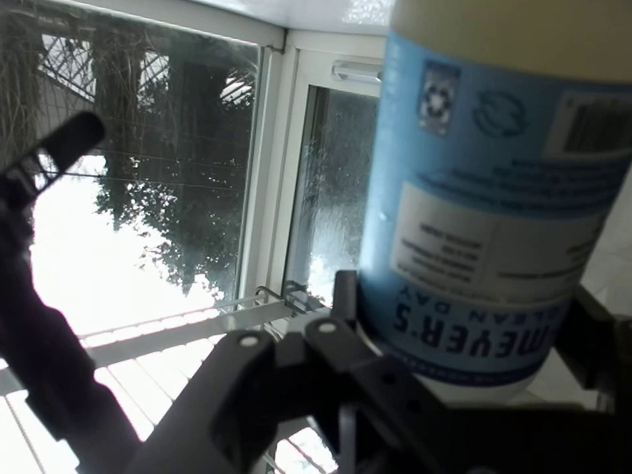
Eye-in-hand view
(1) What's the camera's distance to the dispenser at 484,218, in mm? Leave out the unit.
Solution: 109
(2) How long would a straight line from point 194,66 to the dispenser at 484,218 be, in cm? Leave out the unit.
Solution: 48.6
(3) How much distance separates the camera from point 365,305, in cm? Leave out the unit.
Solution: 14.0
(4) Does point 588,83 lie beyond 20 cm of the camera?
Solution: nope
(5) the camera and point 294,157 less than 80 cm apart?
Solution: yep
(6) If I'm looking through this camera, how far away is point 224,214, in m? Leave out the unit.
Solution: 0.621
